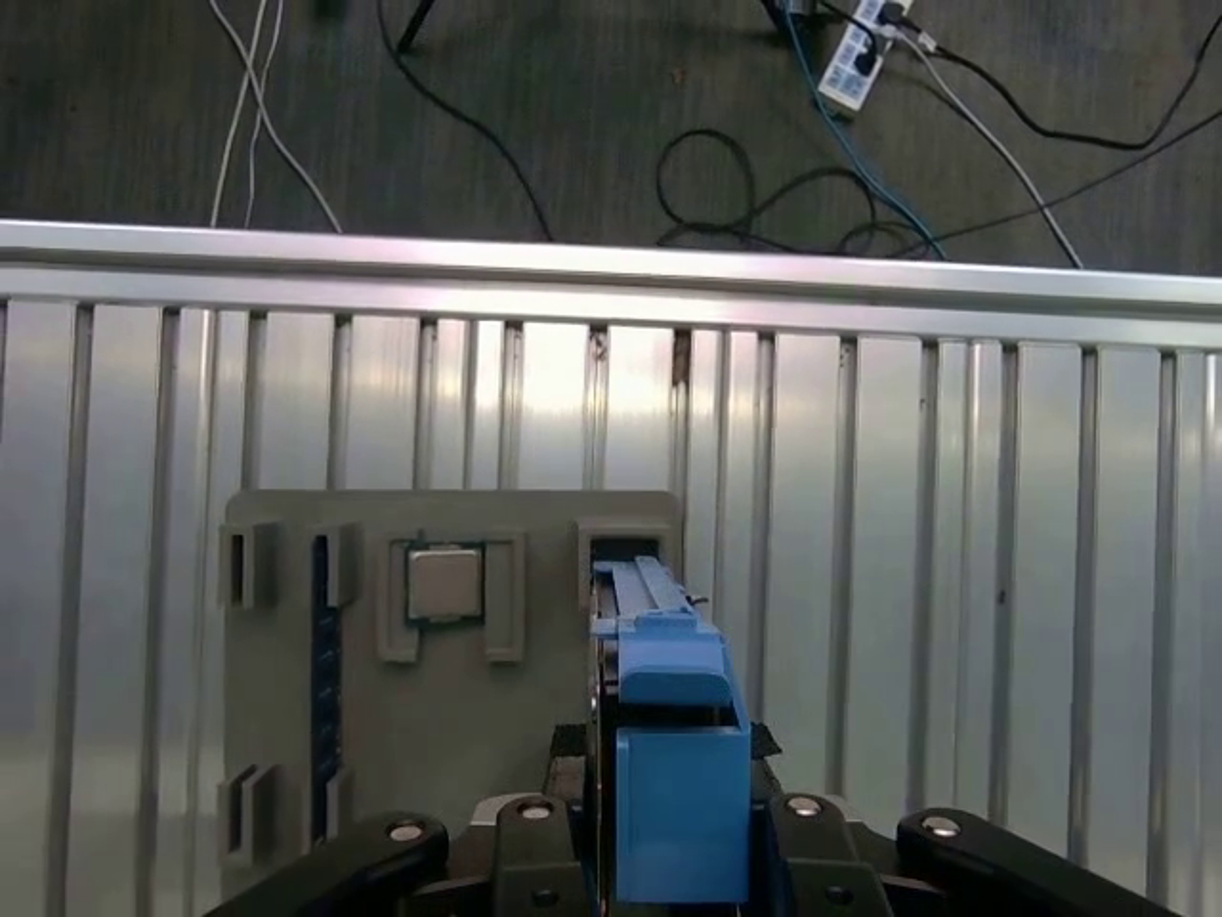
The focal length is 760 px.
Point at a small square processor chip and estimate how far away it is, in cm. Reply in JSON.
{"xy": [443, 579], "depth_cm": 33.4}
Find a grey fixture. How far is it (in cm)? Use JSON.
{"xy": [537, 726], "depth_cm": 34.3}
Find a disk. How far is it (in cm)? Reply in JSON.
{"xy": [673, 755], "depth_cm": 11.9}
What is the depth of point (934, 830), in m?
0.109
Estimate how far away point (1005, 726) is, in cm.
36.2
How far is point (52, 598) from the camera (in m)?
0.347
